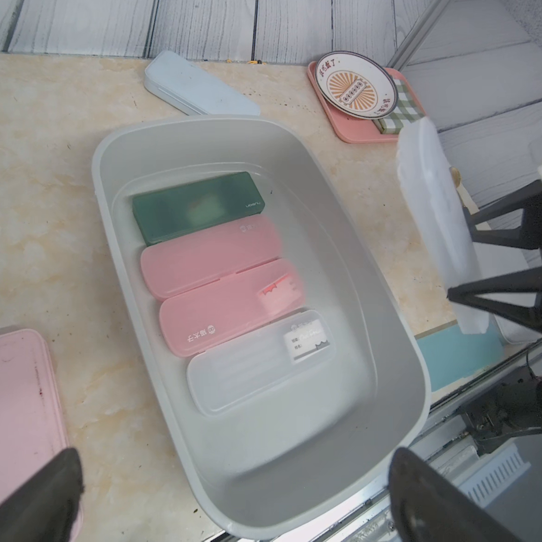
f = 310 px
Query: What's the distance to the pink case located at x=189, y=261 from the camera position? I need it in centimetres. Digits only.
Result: 41.6
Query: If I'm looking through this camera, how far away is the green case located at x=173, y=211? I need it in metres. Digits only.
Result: 0.432
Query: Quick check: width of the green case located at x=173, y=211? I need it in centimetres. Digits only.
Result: 7.1
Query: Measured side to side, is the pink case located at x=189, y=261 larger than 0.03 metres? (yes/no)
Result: Yes.
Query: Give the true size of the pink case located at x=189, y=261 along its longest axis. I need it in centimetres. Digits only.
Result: 20.9
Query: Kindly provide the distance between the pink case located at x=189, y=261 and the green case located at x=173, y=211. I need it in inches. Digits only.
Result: 2.8
